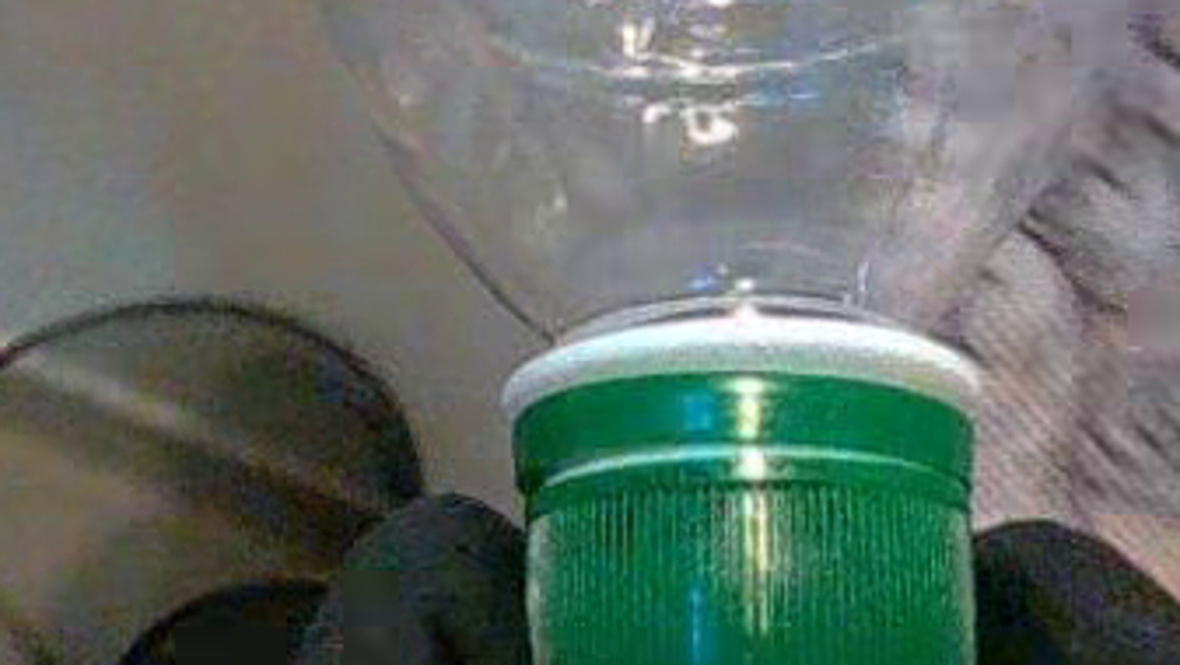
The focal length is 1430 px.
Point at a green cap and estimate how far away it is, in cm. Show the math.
Pixel: (751, 537)
Edges: (530, 546), (968, 546)
Apparent span = 968 − 530 = 438 px
True span ≈ 2.5 cm
Depth = focal length × true span / apparent span = 1430 × 2.5 / 438 = 8.2 cm
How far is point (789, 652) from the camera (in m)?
0.075
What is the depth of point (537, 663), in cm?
8.1
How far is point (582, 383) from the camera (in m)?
0.081
